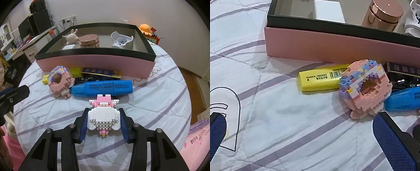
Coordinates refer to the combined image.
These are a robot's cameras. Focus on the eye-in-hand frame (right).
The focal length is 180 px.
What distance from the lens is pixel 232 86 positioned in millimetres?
174

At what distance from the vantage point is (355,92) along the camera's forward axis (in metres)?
0.168

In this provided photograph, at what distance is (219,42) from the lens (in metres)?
0.196

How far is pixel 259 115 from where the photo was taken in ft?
0.544

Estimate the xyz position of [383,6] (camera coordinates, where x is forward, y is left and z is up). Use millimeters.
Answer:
(198, -89, 96)

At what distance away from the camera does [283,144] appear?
157 mm

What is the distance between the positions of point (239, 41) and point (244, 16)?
49 millimetres

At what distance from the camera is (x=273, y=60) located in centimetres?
20.0

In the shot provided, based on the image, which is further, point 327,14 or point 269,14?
point 327,14

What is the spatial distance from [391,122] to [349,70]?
0.087 m

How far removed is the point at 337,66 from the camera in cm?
19.9

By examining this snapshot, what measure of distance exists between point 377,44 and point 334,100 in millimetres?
78

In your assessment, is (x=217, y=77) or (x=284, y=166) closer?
(x=284, y=166)

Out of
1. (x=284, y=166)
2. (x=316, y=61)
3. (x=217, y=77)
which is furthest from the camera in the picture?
(x=316, y=61)

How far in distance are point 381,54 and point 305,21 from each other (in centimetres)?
9.8

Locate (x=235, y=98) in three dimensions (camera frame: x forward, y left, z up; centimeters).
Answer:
(16.8, 8.0, -1.5)

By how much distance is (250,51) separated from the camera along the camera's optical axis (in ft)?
0.652
